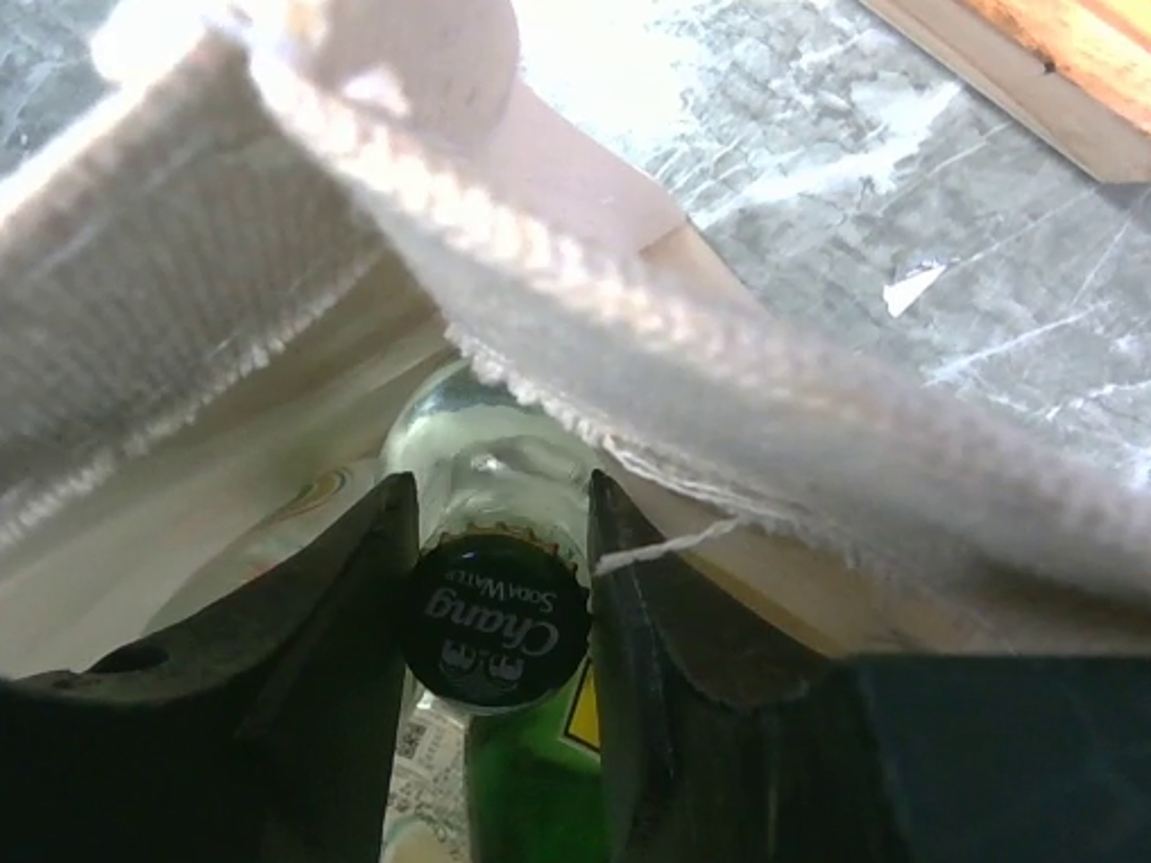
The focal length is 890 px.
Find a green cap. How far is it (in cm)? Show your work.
Position in the image: (497, 610)
Edges: (399, 622), (590, 622)
Size in pixels = 590 - 399 = 191 px
Physical size ~ 2.6 cm
Distance from the camera = focal length * physical size / size in pixels = 890 * 2.6 / 191 = 12.1 cm
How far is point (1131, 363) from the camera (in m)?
0.260
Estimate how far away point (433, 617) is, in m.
0.123
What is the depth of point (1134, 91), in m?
0.198
